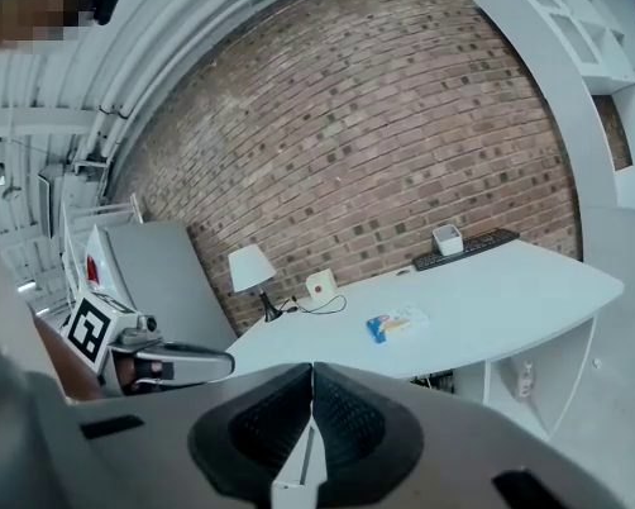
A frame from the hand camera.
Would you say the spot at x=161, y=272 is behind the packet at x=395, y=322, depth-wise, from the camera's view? Yes
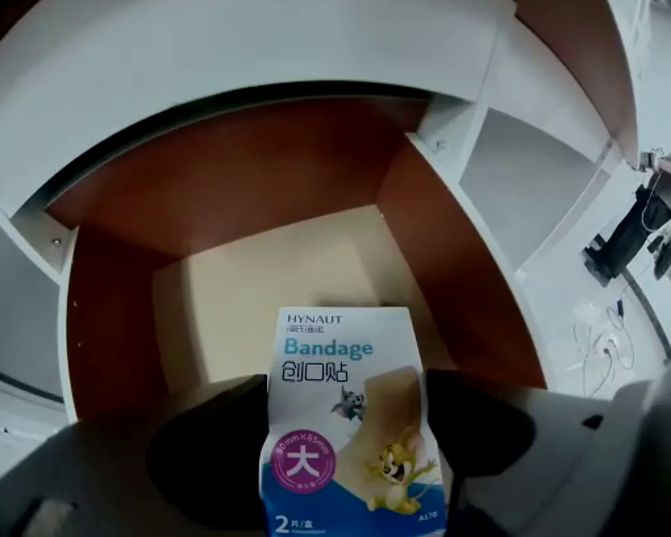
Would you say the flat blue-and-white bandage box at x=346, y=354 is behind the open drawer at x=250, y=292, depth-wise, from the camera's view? No
